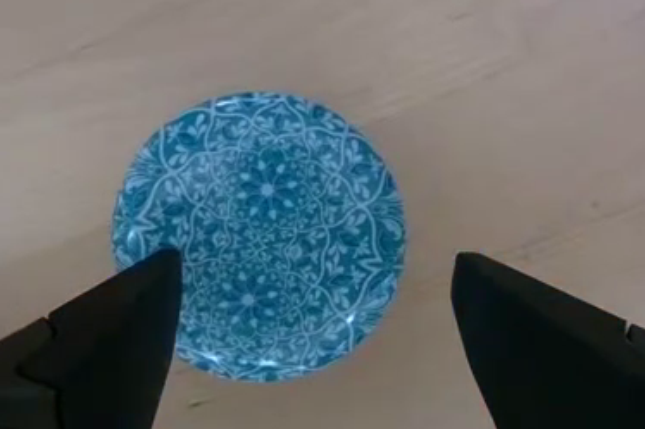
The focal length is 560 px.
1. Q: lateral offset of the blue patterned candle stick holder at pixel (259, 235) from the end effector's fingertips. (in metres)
0.011 metres to the left
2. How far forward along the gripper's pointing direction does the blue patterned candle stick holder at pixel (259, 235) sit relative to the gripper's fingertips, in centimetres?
approximately 0.9 centimetres
